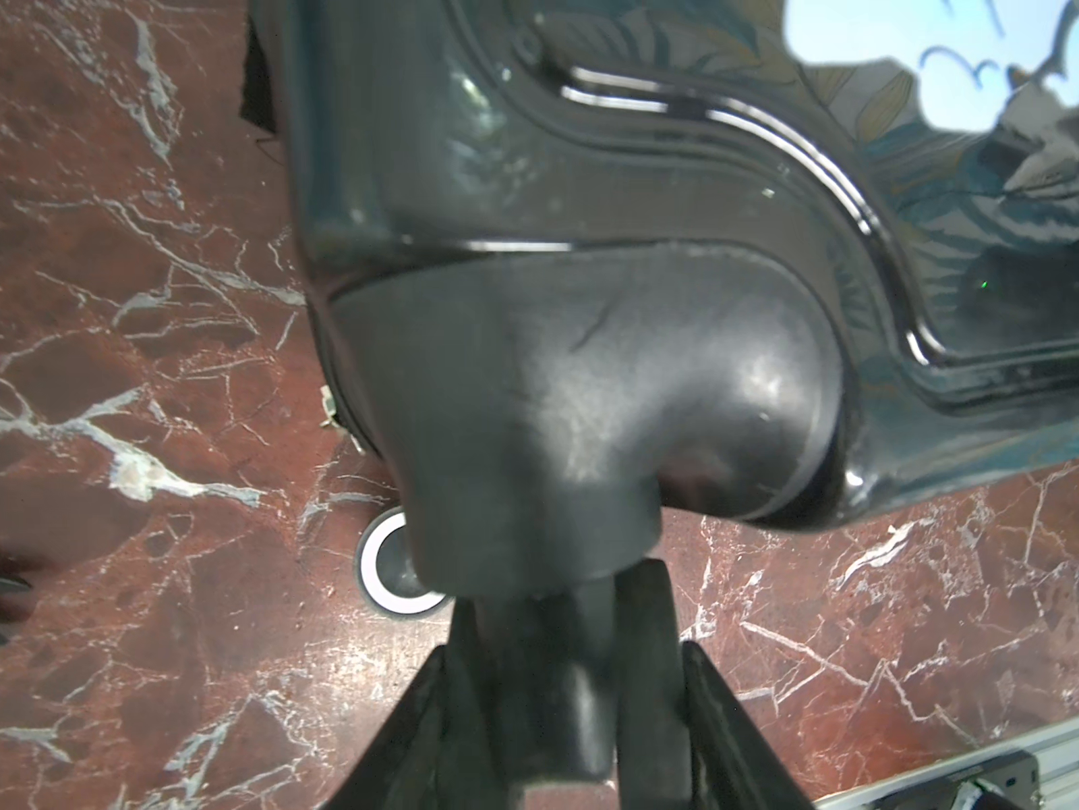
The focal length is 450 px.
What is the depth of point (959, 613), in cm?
42.8
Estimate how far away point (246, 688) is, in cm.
23.9
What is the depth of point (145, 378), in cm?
22.9
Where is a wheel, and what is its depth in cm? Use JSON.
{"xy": [393, 588], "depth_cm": 25.1}
